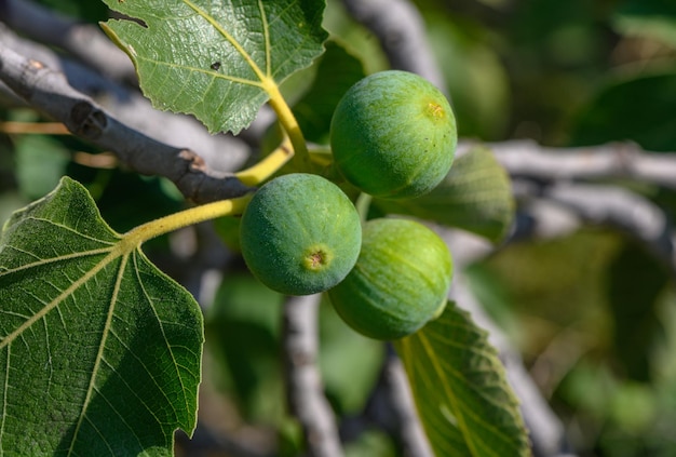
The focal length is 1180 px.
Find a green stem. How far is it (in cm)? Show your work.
Location: (183, 220)
Endpoints: (119, 243), (251, 198)
Apparent size = sqrt((251 - 119)**2 + (243 - 198)**2) = 139 px
True size ~ 4.0 cm
Distance = focal length * true size / apparent size = 1180 * 4.0 / 139 = 34.0 cm
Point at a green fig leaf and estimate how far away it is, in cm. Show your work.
Location: (465, 197)
Endpoints: (379, 207), (511, 191)
Apparent size = sqrt((511 - 379)**2 + (207 - 191)**2) = 133 px
True size ~ 5.1 cm
Distance = focal length * true size / apparent size = 1180 * 5.1 / 133 = 45.2 cm
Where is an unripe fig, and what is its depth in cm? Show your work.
Location: (393, 135)
Endpoints: (365, 78), (422, 193)
Apparent size = sqrt((422 - 365)**2 + (193 - 78)**2) = 128 px
True size ~ 3.7 cm
Distance = focal length * true size / apparent size = 1180 * 3.7 / 128 = 34.1 cm
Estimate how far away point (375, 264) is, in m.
0.35
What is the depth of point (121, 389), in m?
0.34
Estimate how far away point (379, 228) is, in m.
0.36
